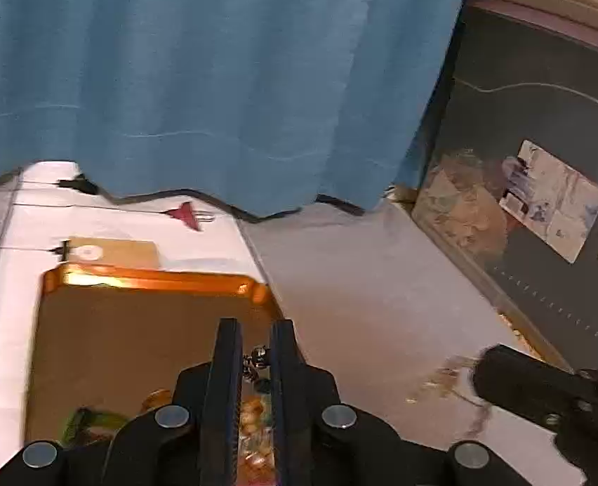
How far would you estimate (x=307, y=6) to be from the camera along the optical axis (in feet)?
1.54

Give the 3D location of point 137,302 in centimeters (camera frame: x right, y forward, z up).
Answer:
(-16.9, 43.0, -6.4)

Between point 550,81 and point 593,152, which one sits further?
point 550,81

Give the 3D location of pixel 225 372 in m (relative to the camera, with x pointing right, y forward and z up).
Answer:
(-0.017, 0.099, -0.031)

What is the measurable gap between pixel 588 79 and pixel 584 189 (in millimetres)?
145

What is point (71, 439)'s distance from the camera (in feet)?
0.83

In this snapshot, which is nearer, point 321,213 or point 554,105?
point 554,105

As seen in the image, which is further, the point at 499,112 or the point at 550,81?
the point at 499,112

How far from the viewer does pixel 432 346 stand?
514 mm

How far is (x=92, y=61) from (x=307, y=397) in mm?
538

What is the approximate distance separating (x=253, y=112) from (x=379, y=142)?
228mm

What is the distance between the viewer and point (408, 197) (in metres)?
0.84

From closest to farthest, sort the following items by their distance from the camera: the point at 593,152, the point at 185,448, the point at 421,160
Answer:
the point at 185,448
the point at 593,152
the point at 421,160

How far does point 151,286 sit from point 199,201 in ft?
0.73

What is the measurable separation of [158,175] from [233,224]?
0.423ft

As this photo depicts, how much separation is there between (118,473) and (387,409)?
38.7 cm

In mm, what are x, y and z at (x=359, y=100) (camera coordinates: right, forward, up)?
(94, 628, 214)

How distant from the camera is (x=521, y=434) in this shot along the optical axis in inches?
16.41

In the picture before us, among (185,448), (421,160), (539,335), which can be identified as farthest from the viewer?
(421,160)

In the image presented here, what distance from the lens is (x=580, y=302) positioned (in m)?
0.49

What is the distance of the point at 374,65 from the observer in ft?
1.97

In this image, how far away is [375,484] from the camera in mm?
65

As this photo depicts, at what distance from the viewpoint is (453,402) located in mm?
440
